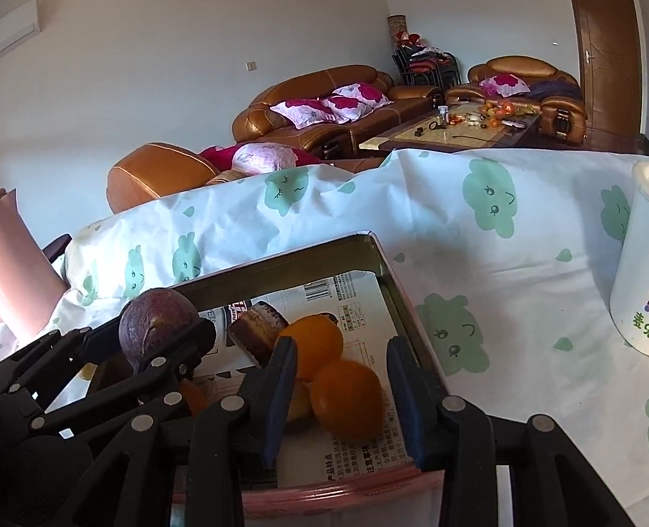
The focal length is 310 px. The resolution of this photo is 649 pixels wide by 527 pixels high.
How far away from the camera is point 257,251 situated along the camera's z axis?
0.887ft

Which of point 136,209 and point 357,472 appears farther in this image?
point 136,209

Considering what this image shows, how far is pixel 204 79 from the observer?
212.8 cm

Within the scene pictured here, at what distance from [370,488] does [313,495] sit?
0.065 feet

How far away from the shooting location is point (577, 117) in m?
1.903

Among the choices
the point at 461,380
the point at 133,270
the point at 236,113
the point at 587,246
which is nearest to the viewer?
the point at 461,380

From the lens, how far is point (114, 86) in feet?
5.336

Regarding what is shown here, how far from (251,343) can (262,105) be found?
264.9cm

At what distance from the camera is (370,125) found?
223.5 centimetres

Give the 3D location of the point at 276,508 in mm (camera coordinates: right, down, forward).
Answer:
(-21, 97, 92)

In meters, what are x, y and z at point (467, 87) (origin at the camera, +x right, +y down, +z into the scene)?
(1.543, -1.948, 2.708)

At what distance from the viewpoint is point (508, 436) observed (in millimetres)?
61

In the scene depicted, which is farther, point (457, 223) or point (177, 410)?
point (457, 223)

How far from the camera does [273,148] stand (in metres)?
1.359

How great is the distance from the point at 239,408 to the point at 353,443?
0.282 feet

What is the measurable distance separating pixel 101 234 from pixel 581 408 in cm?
52.3

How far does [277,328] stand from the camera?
175 millimetres

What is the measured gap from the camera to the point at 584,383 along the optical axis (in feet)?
0.373

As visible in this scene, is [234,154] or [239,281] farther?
[234,154]

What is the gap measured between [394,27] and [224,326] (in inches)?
188.01

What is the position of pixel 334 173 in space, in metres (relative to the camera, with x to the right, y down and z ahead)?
(0.009, -0.083, 0.275)

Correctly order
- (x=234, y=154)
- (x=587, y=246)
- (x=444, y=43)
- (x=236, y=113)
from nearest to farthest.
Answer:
(x=587, y=246)
(x=234, y=154)
(x=236, y=113)
(x=444, y=43)

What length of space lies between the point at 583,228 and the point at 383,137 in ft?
5.350
